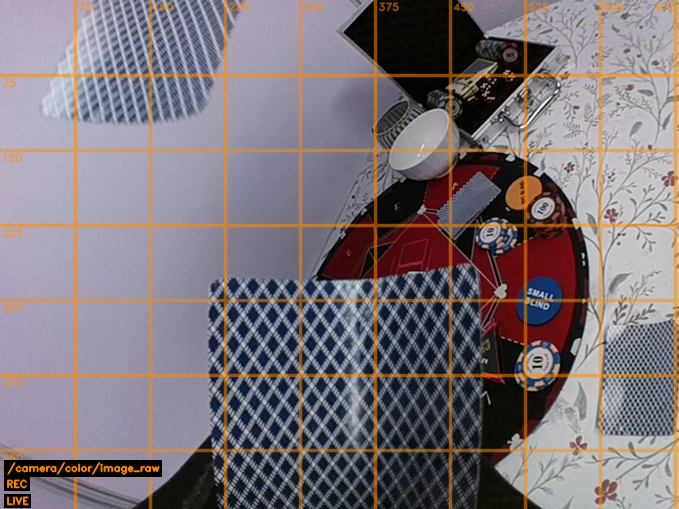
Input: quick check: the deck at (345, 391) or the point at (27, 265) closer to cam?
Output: The deck at (345, 391) is nearer the lens.
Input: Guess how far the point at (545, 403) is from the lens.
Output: About 249 mm.
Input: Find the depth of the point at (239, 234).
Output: About 618 mm from the camera.
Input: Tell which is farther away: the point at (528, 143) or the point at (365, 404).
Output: The point at (528, 143) is further.
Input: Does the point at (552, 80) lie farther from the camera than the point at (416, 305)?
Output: yes
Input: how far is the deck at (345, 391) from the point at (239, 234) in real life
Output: Straight line: 578 mm.
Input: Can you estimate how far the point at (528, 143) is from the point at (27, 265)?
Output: About 756 mm, straight-line.
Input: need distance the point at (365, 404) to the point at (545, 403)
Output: Best guess: 266 mm.
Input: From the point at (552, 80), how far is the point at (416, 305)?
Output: That's roughly 512 mm.
